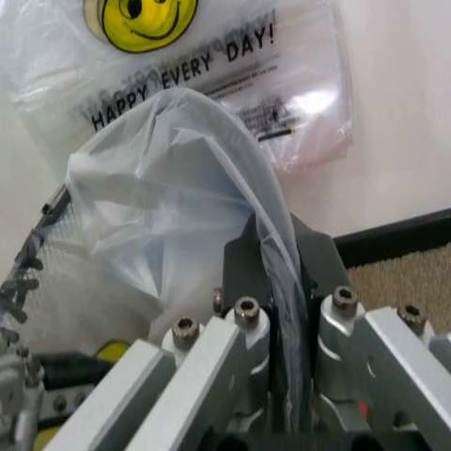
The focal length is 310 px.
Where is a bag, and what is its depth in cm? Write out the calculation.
Position in the image: (81, 61)
Endpoints: (7, 87), (349, 87)
Size in pixels = 349 - 7 = 342 px
Physical size: about 35.5 cm
Distance = focal length * physical size / size in pixels = 310 * 35.5 / 342 = 32.2 cm
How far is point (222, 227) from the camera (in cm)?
14.4
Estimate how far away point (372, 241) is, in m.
0.450
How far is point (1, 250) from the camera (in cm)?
58.0
